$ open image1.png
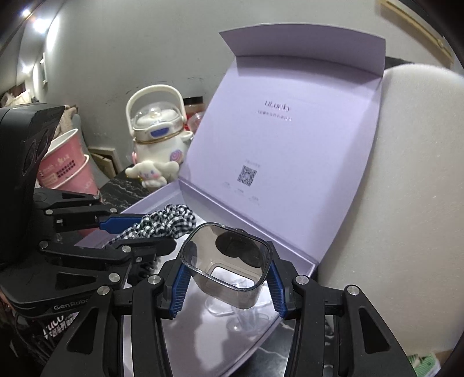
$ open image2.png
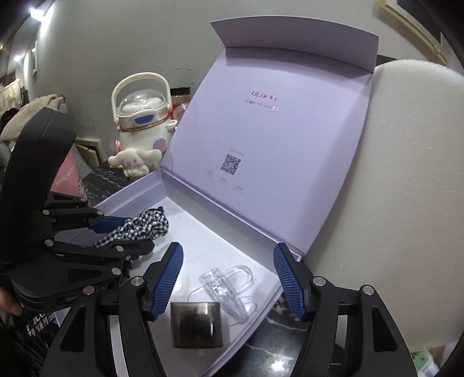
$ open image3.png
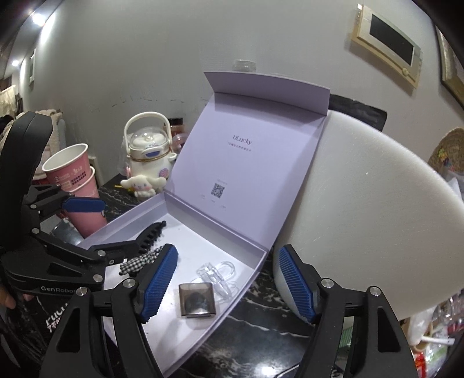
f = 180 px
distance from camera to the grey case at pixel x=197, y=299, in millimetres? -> ~192mm
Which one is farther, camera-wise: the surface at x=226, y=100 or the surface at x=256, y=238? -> the surface at x=226, y=100
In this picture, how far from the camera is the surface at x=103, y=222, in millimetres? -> ~268mm
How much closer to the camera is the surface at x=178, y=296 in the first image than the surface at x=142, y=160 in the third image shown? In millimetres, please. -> 219mm
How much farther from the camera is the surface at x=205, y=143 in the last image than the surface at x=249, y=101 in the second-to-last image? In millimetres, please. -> 117mm
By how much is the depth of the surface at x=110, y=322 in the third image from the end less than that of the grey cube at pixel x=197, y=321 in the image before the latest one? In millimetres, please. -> 76mm
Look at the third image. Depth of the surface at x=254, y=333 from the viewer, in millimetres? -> ~190mm
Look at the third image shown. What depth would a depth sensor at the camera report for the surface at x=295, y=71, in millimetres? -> ~337mm
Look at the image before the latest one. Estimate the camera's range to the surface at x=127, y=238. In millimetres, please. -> ~152mm
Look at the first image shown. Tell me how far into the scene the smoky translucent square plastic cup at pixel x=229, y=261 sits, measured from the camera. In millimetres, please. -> ~116mm
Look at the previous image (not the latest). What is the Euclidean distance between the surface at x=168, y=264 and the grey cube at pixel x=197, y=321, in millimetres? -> ~74mm
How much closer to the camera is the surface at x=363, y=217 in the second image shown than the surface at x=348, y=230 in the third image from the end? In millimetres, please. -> 30mm
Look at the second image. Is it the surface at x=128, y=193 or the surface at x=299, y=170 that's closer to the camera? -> the surface at x=299, y=170
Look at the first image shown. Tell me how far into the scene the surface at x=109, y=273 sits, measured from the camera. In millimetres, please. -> ~82mm
